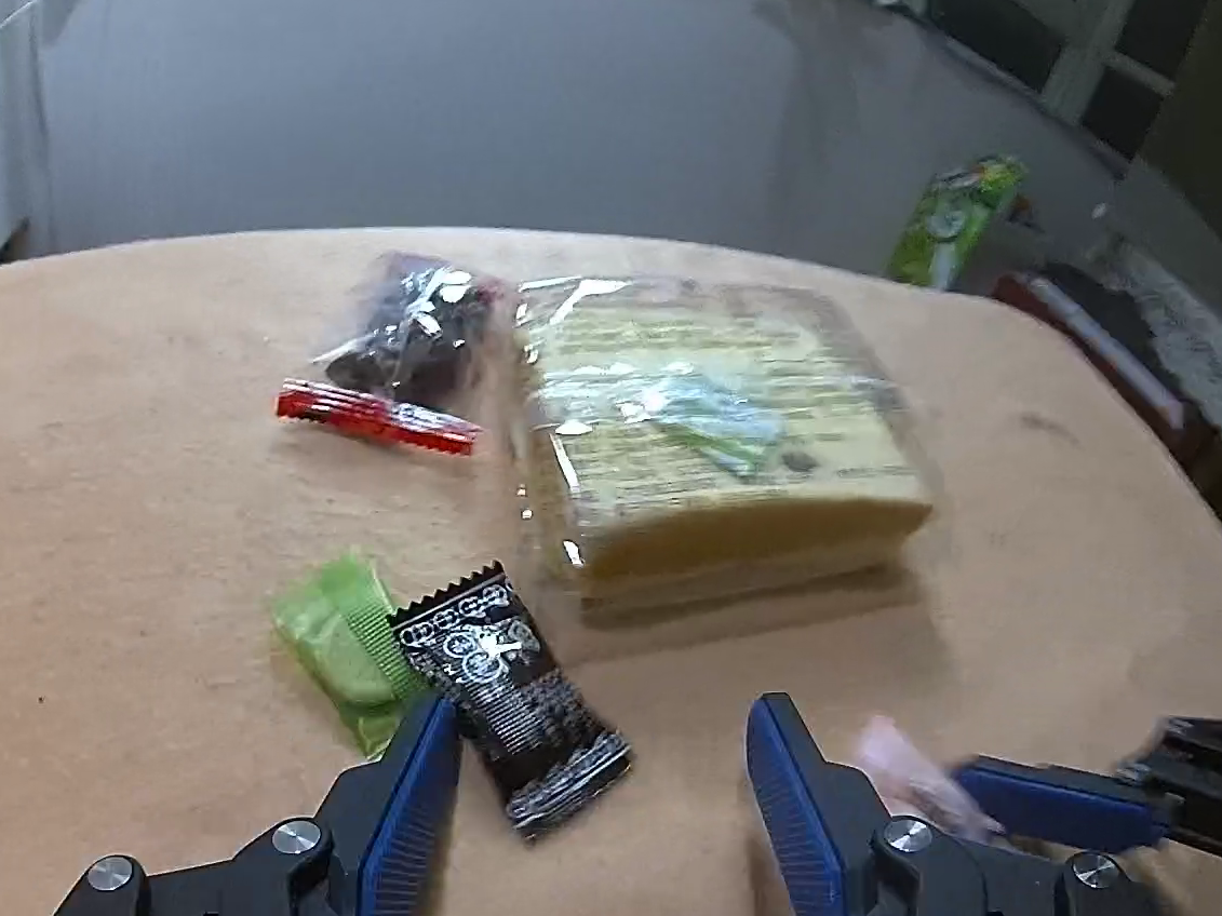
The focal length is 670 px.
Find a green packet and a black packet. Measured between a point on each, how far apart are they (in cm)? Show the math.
Green packet: pixel (954, 211), depth: about 73.6 cm
Black packet: pixel (474, 640), depth: about 12.9 cm
Offset across the image: about 68.5 cm
Depth offset = 73.6 - 12.9 = 60.7 cm
Distance = sqrt(offset across the image^2 + depth offset^2) = sqrt(68.5^2 + 60.7^2) = 91.5 cm
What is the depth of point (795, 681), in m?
0.153
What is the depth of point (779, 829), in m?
0.098
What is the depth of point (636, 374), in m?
0.155
